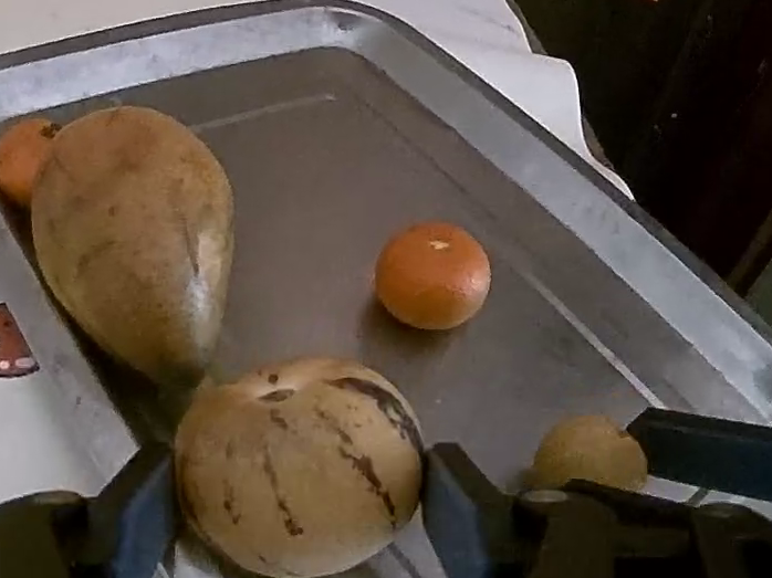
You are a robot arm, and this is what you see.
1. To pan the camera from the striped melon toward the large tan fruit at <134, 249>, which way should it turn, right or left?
left
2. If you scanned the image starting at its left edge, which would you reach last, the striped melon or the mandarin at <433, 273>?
the mandarin
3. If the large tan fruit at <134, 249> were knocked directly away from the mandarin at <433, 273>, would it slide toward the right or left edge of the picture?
left
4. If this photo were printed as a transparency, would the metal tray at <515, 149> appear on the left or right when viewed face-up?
right
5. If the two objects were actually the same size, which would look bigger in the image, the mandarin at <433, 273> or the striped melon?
the striped melon
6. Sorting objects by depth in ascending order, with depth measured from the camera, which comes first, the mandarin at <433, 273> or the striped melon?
the striped melon
